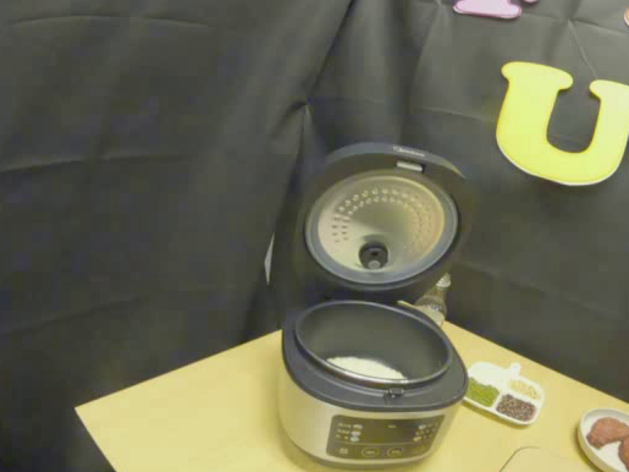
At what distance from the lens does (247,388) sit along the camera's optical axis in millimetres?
603

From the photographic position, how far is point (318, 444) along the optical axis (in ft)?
1.367

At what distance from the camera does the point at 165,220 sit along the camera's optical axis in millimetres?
962

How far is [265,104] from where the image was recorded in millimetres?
1048

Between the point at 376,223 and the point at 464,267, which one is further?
the point at 464,267

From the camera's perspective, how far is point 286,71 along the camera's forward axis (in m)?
1.049

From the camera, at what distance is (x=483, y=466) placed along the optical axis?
437mm

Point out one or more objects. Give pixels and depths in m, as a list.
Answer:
- rice cooker (369,394): 0.402 m

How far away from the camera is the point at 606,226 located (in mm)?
701

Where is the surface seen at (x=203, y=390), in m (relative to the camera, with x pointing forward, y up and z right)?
(0.580, -0.273, -0.196)

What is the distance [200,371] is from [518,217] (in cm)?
78.7

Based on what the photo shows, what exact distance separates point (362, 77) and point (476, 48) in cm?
33.3

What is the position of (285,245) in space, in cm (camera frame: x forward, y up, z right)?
(124.6, -3.1, -9.4)

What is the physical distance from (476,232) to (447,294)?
202 mm

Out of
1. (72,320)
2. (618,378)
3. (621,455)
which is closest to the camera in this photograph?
(621,455)

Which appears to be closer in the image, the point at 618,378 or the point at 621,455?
the point at 621,455

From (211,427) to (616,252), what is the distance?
0.904 m

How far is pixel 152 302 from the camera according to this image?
0.981 metres
